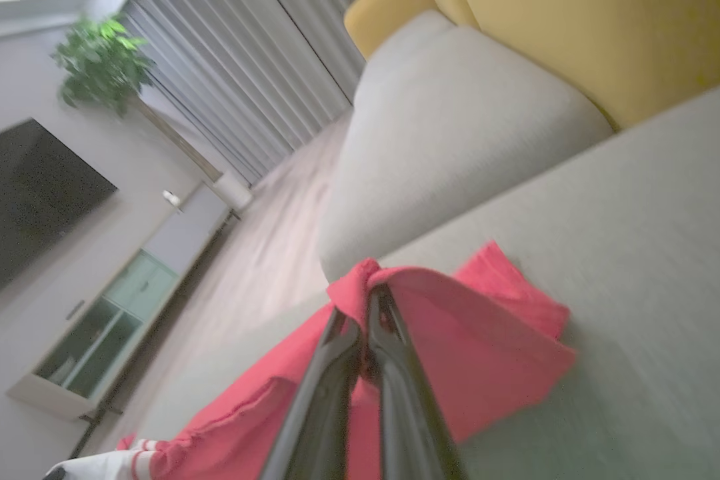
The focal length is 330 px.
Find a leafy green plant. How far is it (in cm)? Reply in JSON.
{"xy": [101, 59], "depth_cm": 256.7}
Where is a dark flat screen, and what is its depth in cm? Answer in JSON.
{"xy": [1, 207], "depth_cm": 189.9}
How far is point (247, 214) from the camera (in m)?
3.222
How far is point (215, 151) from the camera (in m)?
3.839
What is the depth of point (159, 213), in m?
2.933
